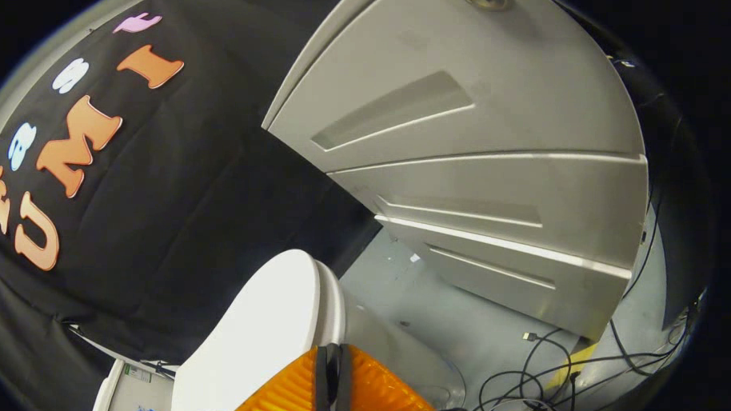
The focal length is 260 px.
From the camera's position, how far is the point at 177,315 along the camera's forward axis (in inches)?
29.89

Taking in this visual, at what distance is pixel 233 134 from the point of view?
0.787m

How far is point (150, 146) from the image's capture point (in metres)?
0.636

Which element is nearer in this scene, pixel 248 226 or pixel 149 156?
pixel 149 156

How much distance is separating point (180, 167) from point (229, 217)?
0.275m

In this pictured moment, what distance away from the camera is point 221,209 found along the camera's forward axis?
812mm

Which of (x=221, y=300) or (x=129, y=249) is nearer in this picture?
(x=129, y=249)

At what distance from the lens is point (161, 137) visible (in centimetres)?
65.1

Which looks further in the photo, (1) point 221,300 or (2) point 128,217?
(1) point 221,300

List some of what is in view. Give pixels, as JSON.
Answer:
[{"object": "pale grey panelled door", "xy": [477, 148]}, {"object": "white toilet lid", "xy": [261, 339]}, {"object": "light grey floor", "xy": [421, 333]}]

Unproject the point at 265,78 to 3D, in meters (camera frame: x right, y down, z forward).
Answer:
(-0.333, -0.545, 0.800)

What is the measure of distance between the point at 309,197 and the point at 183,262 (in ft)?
1.817

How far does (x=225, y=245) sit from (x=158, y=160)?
1.433 ft

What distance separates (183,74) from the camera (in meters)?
0.643

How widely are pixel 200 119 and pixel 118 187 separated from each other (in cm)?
38.8

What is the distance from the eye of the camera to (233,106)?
76.6 centimetres

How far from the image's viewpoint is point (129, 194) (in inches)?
24.16

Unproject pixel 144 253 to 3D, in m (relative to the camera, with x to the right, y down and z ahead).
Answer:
(-0.774, 0.160, 0.668)
